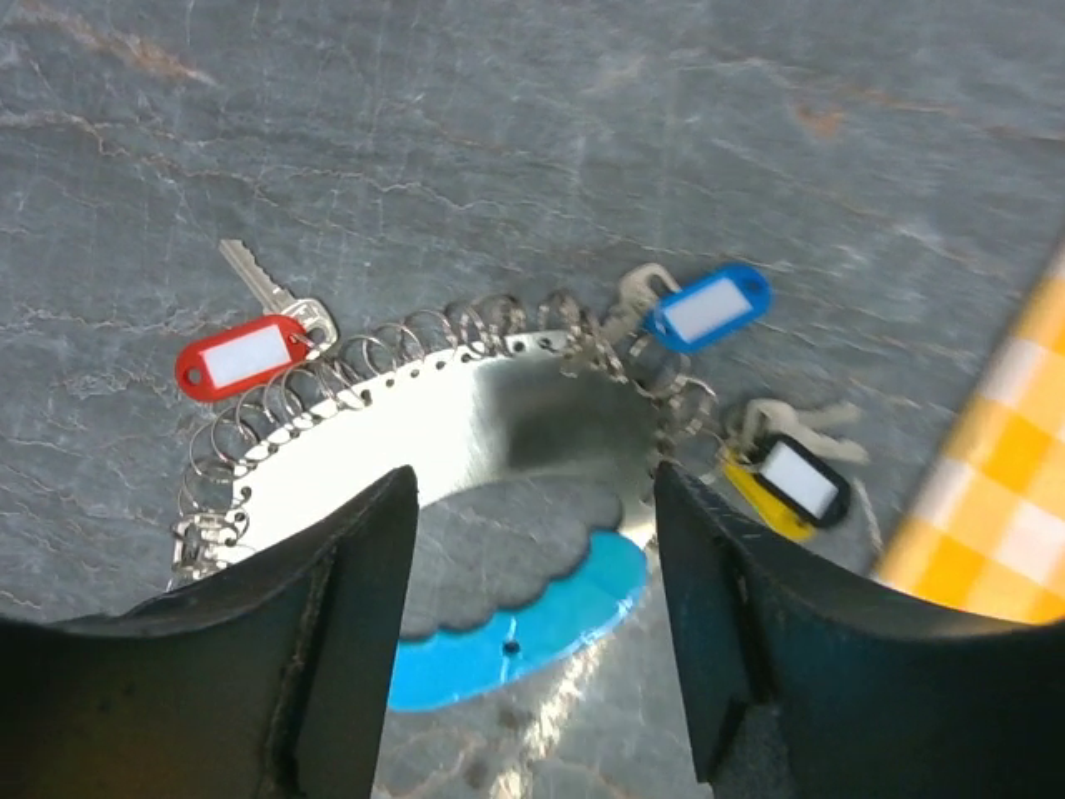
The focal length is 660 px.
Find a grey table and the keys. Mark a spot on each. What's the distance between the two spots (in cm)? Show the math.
Grey table: at (500, 100), depth ≈ 23.4 cm
Keys: at (633, 297), depth ≈ 24.0 cm
Gap in the image plane ≈ 8.5 cm
Depth gap = 24.0 - 23.4 = 0.6 cm
Total distance = sqrt(gap in the image plane^2 + depth gap^2) = sqrt(8.5^2 + 0.6^2) = 8.5 cm
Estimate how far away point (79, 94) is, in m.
0.224
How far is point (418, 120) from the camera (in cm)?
23.2
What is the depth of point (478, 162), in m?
0.234
